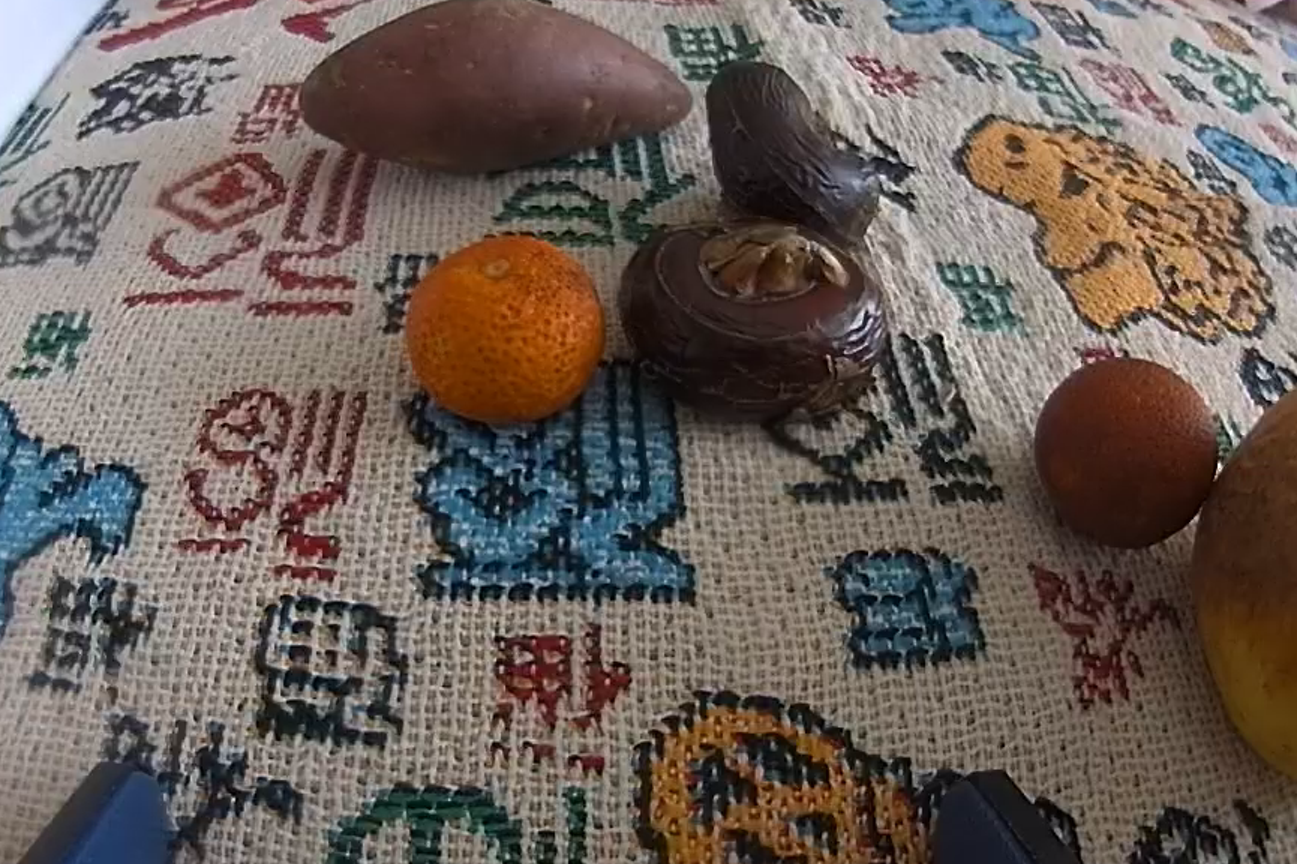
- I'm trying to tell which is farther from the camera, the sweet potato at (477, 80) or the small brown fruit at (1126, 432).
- The sweet potato.
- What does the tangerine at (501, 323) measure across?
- 1.2 inches.
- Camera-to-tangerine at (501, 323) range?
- 5.3 inches.
